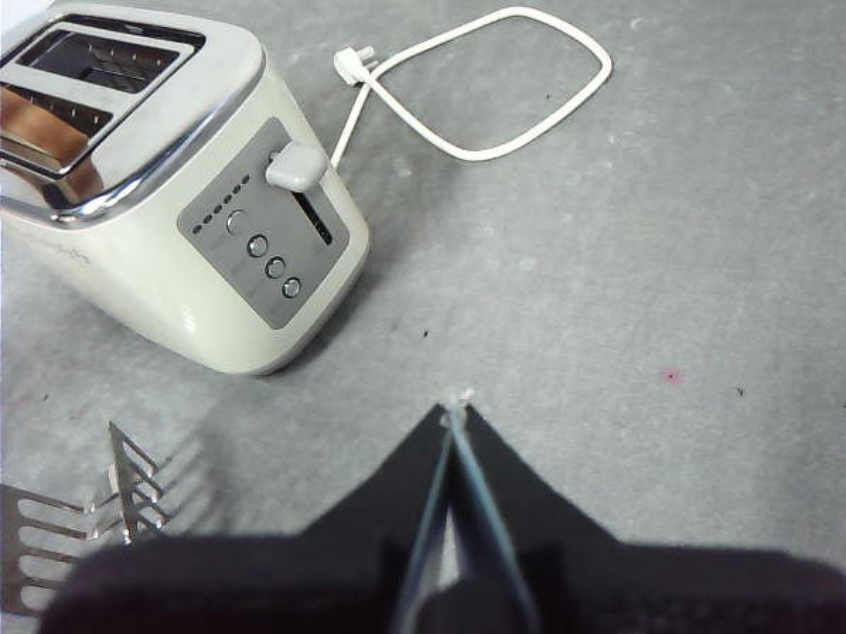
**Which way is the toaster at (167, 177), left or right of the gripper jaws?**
left

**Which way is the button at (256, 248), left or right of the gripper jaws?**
left

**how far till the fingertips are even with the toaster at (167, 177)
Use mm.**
198 millimetres

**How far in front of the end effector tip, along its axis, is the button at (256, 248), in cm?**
23.8 centimetres

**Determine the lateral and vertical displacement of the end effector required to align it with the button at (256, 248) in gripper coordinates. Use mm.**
left 119 millimetres, down 37 millimetres

